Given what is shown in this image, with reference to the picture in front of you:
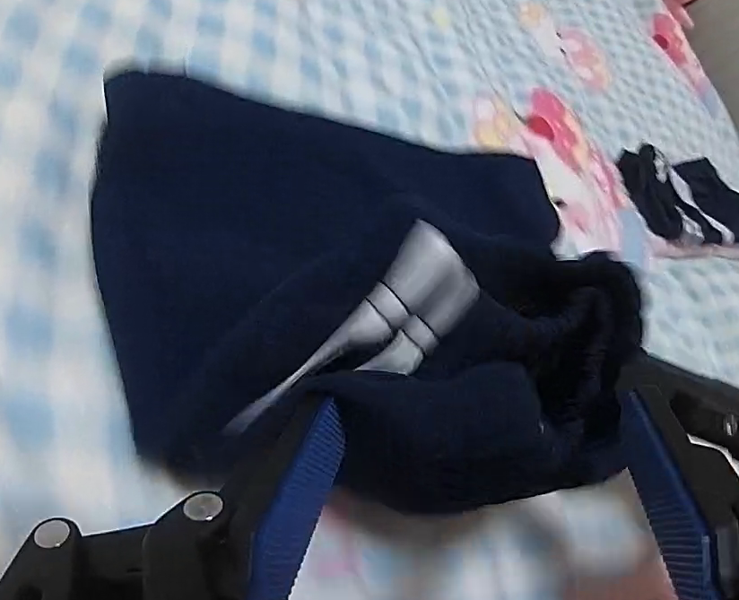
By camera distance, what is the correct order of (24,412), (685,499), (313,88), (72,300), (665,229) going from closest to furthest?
(685,499) < (24,412) < (72,300) < (313,88) < (665,229)

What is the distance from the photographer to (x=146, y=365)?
6.10 inches

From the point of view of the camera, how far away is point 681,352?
391mm

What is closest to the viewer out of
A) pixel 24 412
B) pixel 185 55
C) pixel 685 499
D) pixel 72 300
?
pixel 685 499

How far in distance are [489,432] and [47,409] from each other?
0.122 metres

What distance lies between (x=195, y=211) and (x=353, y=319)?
7.4cm

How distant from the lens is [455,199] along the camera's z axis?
284 mm

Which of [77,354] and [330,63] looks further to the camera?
[330,63]

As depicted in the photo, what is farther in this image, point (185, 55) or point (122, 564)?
point (185, 55)

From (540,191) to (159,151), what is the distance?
23.3 cm

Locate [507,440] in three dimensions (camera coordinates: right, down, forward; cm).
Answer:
(3.7, 4.0, 14.8)

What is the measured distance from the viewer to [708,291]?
1.548 feet

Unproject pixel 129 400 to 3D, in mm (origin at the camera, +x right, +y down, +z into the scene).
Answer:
(-70, 29, 149)

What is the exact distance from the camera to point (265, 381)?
15.2 cm

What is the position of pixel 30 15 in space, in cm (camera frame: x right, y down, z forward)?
(-14.4, -10.7, 17.2)

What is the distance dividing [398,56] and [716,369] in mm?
385

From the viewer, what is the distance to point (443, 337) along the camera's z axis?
161 millimetres

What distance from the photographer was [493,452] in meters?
0.148

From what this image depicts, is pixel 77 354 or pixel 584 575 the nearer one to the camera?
pixel 77 354

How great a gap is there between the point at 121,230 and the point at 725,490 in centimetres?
17.5

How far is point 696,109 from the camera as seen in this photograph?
0.708 m

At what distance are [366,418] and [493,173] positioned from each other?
0.211 metres

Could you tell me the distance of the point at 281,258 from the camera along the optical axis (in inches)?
7.69
